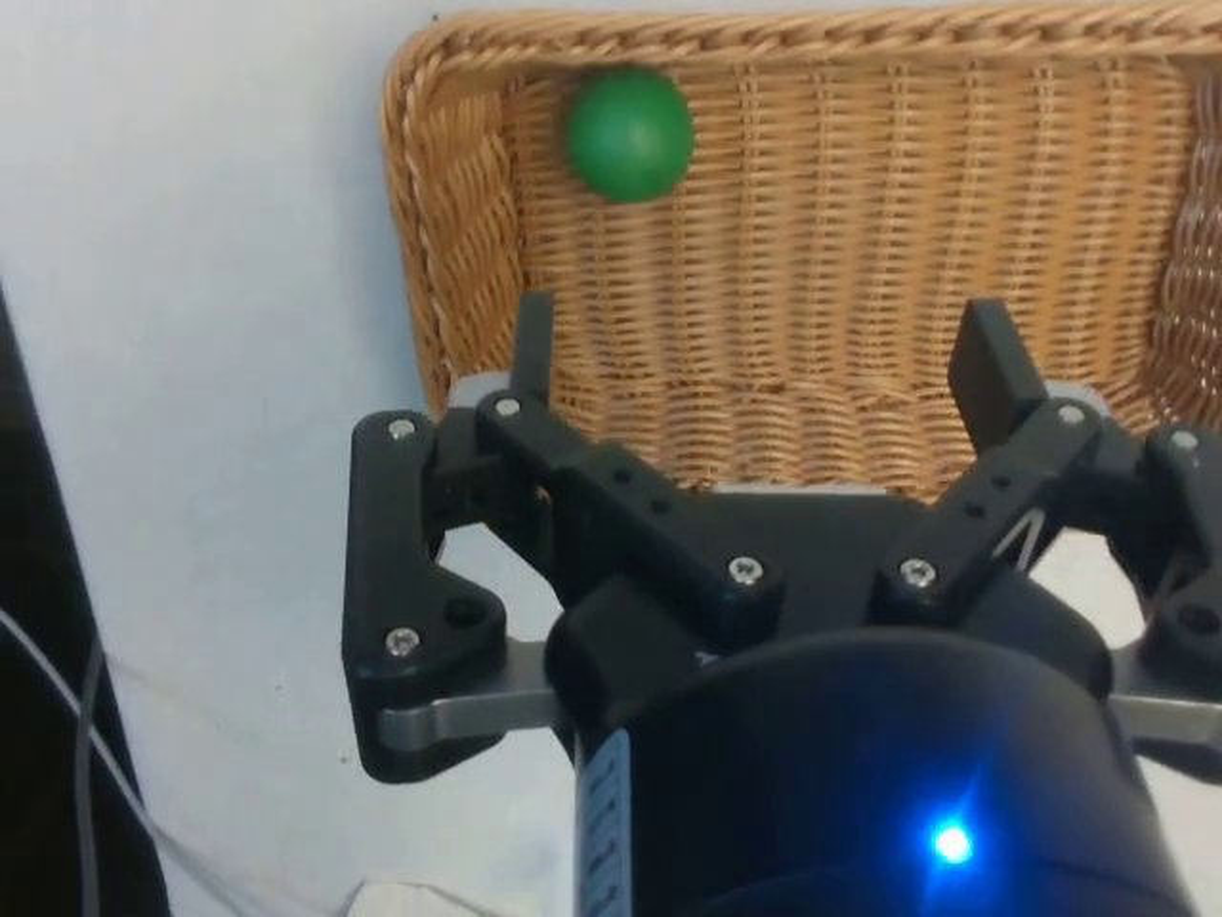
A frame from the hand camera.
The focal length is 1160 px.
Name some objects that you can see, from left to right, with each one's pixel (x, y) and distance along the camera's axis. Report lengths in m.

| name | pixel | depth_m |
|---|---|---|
| green ball | [631, 132] | 0.373 |
| wicker basket | [789, 314] | 0.449 |

